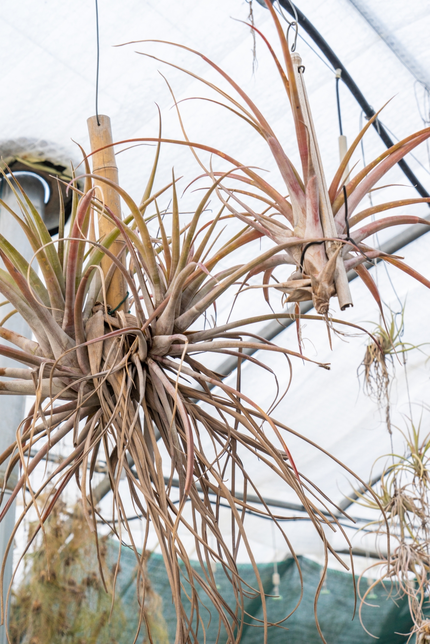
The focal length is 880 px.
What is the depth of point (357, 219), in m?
1.02
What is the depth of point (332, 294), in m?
0.95
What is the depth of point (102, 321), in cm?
113.8
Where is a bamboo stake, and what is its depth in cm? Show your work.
Pixel: (322, 188)
Opposite edges: (295, 53), (345, 306)
Size in the image = √((345 - 295)² + (306 - 53)²) = 258 px
Actual size ≈ 29.0 cm
Depth = focal length · actual size / size in the image = 880 · 29.0 / 258 = 98.9 cm
